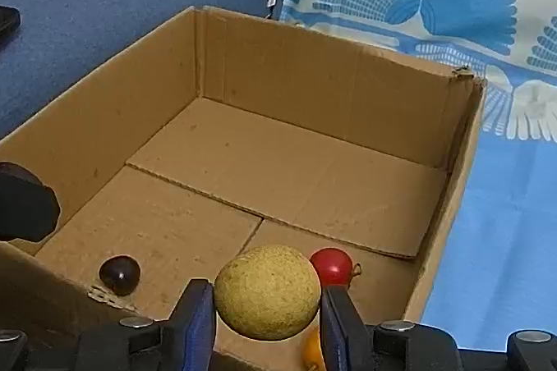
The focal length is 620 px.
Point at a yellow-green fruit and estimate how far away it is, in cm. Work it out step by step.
Pixel: (267, 293)
Opposite edges: (267, 246), (267, 340)
Span in pixels = 340 - 246 = 94 px
Physical span ≈ 2.2 cm
Distance = focal length × physical span / span in pixels = 620 × 2.2 / 94 = 14.5 cm
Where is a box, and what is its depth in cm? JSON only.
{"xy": [226, 134], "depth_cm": 57.3}
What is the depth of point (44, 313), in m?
0.313
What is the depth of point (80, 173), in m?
0.466
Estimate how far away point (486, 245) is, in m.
0.508
